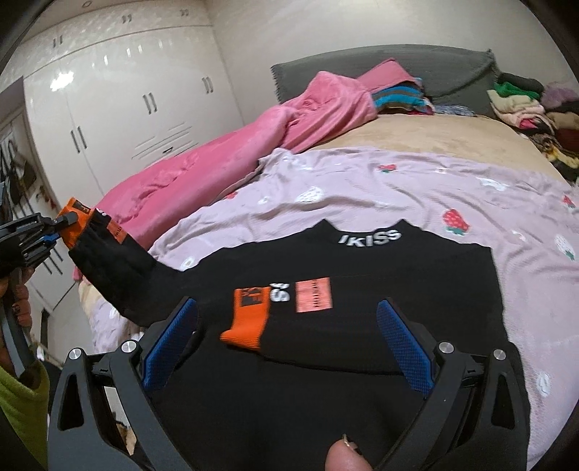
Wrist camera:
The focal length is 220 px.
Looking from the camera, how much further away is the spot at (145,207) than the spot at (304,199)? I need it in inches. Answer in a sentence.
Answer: The spot at (145,207) is farther by 3.8 in.
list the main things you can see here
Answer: A bed with a patterned sheet, a black garment with orange patches, a pink blanket, white wardrobes, folded clothes and grippers.
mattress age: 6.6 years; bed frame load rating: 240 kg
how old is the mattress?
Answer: 6.6 years
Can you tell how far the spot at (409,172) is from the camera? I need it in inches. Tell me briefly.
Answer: 18.9 in or so.
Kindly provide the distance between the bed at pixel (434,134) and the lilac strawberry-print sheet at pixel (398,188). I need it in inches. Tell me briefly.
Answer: Approximately 25.8 in.
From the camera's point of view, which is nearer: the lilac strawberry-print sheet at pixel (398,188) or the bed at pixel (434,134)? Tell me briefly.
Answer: Closer: the lilac strawberry-print sheet
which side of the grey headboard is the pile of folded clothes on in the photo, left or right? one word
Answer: Right
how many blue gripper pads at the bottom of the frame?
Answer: There are two blue gripper pads.
